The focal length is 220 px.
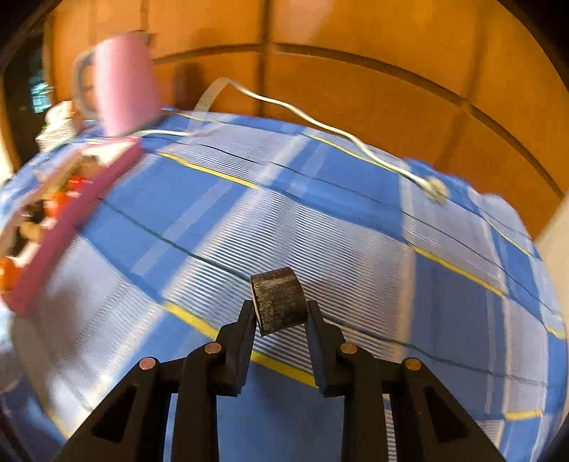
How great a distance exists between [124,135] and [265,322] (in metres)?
0.457

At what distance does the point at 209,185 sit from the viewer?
23.4 centimetres

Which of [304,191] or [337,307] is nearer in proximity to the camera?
[337,307]

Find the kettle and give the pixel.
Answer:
(125, 82)

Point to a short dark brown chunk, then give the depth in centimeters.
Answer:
(279, 302), 10.3 centimeters

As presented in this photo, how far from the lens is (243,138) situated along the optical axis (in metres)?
0.312

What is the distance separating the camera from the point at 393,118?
0.301m

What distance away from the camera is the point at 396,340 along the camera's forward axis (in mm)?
140

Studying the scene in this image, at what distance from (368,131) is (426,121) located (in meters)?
0.117

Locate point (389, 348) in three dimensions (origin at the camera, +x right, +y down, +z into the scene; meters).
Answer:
(0.082, 0.075, 0.136)

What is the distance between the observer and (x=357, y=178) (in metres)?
0.268

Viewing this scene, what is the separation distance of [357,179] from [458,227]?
165 millimetres

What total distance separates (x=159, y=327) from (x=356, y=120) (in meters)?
0.422

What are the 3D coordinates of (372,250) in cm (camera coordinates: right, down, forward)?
(8.7, 0.2, 19.3)

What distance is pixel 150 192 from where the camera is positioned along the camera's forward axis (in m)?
0.218

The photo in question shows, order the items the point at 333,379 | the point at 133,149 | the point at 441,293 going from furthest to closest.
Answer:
the point at 133,149, the point at 441,293, the point at 333,379

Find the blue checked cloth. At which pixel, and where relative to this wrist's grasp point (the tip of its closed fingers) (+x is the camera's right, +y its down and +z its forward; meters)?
[320, 231], offset (0.037, -0.052, 0.073)

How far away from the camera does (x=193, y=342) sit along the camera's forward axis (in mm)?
129

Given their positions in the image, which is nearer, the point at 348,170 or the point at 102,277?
the point at 102,277

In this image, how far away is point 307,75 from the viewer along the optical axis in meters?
0.307
